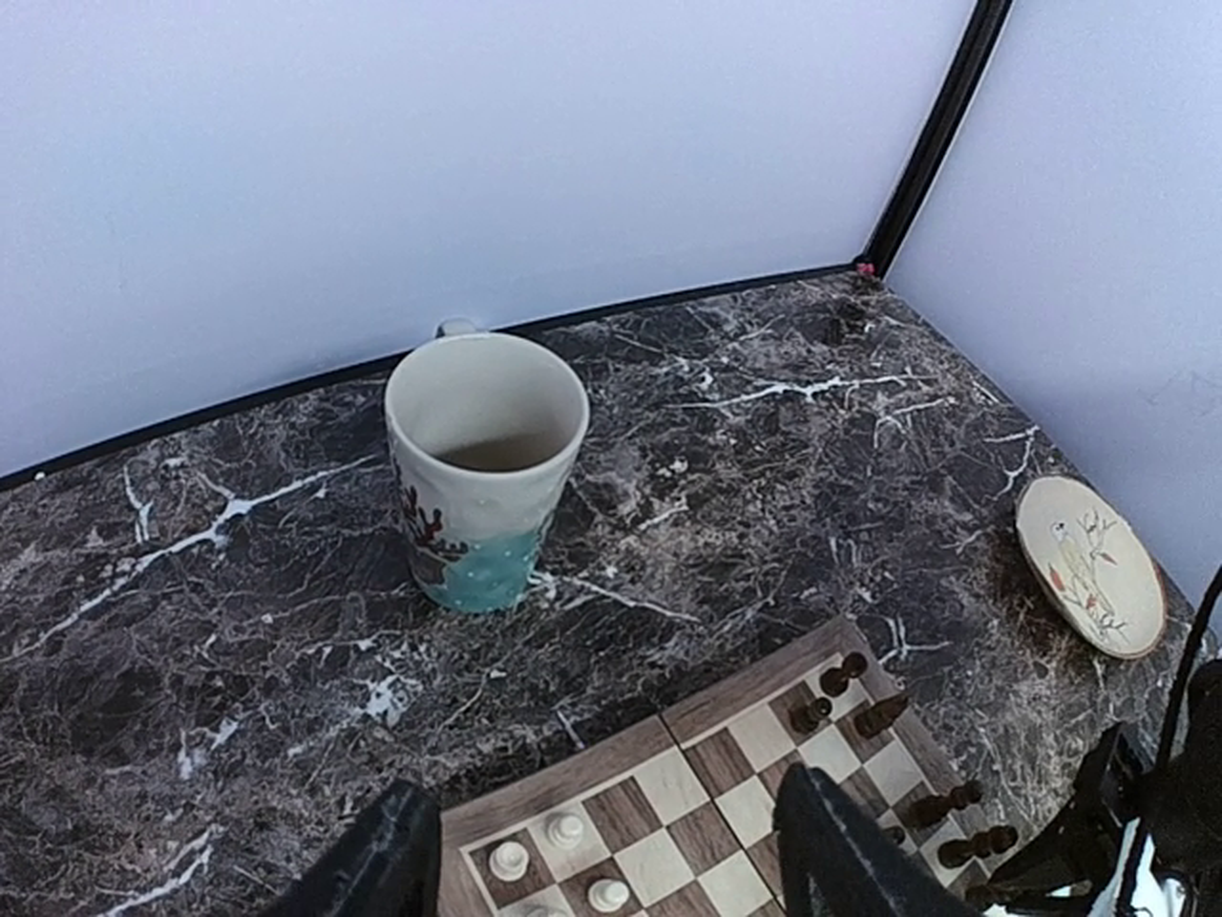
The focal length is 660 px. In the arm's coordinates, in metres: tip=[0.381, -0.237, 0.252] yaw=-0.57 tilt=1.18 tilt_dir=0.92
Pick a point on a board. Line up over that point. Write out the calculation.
Board: at (673, 797)
Going straight down, the gripper lands at: (506, 909)
Error right in the image ~ 0.077 m
Error up in the image ~ 0.058 m
Image right, in the arm's axes = (cos(yaw), sin(yaw)) = (cos(-0.57), sin(-0.57)) = (0.842, -0.540)
Image up, in the arm's axes = (-sin(yaw), cos(yaw)) = (0.540, 0.842)
Move = error right * image right + error up * image up = 0.077 * (0.842, -0.540) + 0.058 * (0.540, 0.842) = (0.096, 0.007) m
Target = tip + move = (0.381, -0.237) + (0.096, 0.007) = (0.477, -0.230) m
Distance to move = sqrt(0.096**2 + 0.007**2) = 0.096 m
Lined up before moving (within 0.02 m)? 0.096 >= 0.02, so no
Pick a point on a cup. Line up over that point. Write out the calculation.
Cup: at (485, 409)
Going straight down, the gripper lands at: (506, 909)
Error right in the image ~ -0.035 m
Error up in the image ~ 0.228 m
Image right, in the arm's axes = (cos(yaw), sin(yaw)) = (cos(-0.57), sin(-0.57)) = (0.842, -0.540)
Image up, in the arm's axes = (-sin(yaw), cos(yaw)) = (0.540, 0.842)
Move = error right * image right + error up * image up = -0.035 * (0.842, -0.540) + 0.228 * (0.540, 0.842) = (0.094, 0.211) m
Target = tip + move = (0.381, -0.237) + (0.094, 0.211) = (0.475, -0.026) m
Distance to move = sqrt(0.094**2 + 0.211**2) = 0.231 m
Lined up before moving (within 0.02 m)? 0.231 >= 0.02, so no
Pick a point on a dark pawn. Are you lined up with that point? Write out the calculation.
Dark pawn: at (999, 839)
Going straight down, the gripper lands at: (506, 909)
Error right in the image ~ 0.236 m
Error up in the image ~ 0.009 m
Image right, in the arm's axes = (cos(yaw), sin(yaw)) = (cos(-0.57), sin(-0.57)) = (0.842, -0.540)
Image up, in the arm's axes = (-sin(yaw), cos(yaw)) = (0.540, 0.842)
Move = error right * image right + error up * image up = 0.236 * (0.842, -0.540) + 0.009 * (0.540, 0.842) = (0.204, -0.120) m
Target = tip + move = (0.381, -0.237) + (0.204, -0.120) = (0.585, -0.357) m
Distance to move = sqrt(0.204**2 + (-0.120)**2) = 0.237 m
Lined up (within 0.02 m)? 0.237 >= 0.02, so no
